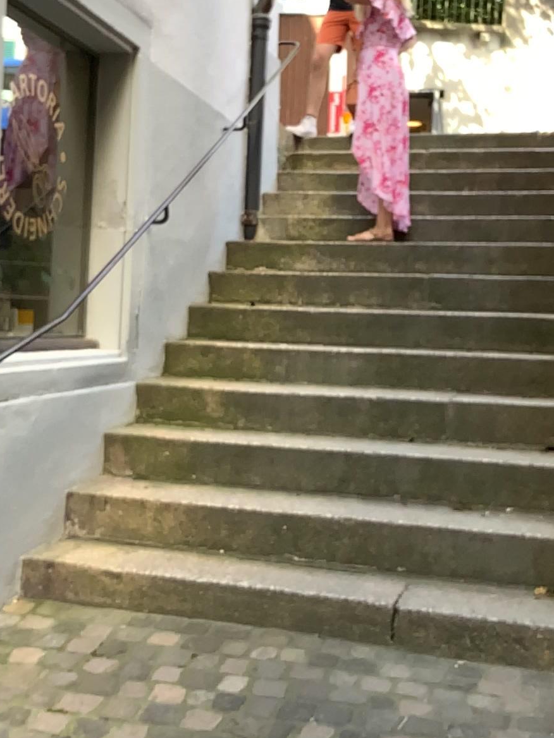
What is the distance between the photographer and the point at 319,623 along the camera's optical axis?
10.4 feet

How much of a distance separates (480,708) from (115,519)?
1494mm

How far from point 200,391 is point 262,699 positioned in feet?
5.82

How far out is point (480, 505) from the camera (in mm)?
3588

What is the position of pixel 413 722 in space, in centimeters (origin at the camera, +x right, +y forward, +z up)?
(34, 263, -88)

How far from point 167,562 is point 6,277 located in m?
1.45

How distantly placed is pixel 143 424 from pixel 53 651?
49.9 inches

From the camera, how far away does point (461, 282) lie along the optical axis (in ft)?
16.1

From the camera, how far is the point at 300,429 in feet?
13.1

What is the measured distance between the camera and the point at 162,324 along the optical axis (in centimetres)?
471

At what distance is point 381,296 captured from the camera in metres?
4.88

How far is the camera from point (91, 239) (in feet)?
14.1

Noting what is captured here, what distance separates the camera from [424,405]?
4.04 m

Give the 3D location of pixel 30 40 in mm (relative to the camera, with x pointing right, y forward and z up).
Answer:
(-943, 3829, 1252)

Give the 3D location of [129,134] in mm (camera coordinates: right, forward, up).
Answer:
(-634, 4343, 1005)

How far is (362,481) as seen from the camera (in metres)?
3.75
